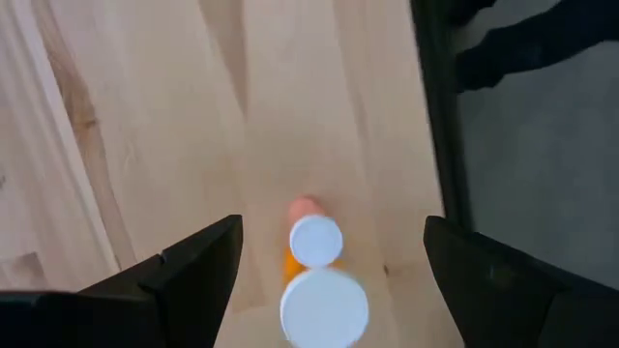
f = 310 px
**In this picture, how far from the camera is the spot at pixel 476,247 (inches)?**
3.2 inches.

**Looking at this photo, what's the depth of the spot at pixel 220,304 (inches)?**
3.4 inches.

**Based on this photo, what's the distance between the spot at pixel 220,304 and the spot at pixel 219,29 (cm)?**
17.6 centimetres.

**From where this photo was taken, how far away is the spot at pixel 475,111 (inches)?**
9.2 inches.

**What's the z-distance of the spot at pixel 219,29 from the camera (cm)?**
20.0 centimetres.

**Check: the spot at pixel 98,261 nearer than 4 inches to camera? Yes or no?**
No.

